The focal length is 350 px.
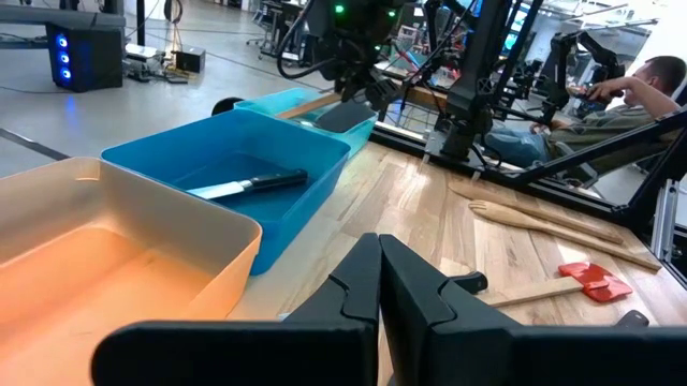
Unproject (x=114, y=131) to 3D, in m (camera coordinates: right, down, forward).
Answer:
(-1.612, -0.454, 2.399)

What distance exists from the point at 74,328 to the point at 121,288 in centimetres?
4.2

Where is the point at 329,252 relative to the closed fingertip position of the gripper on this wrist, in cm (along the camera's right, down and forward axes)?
(-2.9, 4.2, 27.2)

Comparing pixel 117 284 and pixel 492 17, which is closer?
pixel 117 284

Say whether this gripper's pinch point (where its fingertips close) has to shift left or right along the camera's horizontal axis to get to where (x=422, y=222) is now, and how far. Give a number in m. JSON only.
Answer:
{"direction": "right", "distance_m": 0.098}

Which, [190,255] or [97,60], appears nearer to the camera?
[190,255]

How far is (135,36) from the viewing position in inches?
150.65

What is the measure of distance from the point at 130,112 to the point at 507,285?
3155mm

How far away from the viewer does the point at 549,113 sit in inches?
61.22

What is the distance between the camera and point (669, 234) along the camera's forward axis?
59.7 centimetres

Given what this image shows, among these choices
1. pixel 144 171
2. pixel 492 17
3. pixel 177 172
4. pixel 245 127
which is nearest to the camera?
pixel 144 171

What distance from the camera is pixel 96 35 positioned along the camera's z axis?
9.407 ft

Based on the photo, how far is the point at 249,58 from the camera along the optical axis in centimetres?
525.5

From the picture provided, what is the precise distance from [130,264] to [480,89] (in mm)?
619

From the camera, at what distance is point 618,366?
0.117 ft

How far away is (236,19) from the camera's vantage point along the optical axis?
18.195ft

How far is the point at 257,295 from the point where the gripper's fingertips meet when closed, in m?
0.223

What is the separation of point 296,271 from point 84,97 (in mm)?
3388

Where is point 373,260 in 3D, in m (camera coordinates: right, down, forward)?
(0.007, 0.016, 0.086)

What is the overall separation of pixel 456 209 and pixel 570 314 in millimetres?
219

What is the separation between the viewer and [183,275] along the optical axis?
30.0 centimetres

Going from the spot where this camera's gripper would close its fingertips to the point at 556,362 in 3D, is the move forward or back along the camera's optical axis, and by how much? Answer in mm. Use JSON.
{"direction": "back", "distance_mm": 74}

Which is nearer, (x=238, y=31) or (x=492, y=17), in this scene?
(x=492, y=17)

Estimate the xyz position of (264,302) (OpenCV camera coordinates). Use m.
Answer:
(-0.070, 0.091, 0.298)

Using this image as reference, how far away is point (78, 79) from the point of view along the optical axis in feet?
9.391

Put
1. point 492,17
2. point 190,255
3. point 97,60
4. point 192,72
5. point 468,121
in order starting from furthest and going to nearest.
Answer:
point 192,72 > point 97,60 > point 468,121 > point 492,17 > point 190,255

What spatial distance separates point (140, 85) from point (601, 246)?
154.48 inches
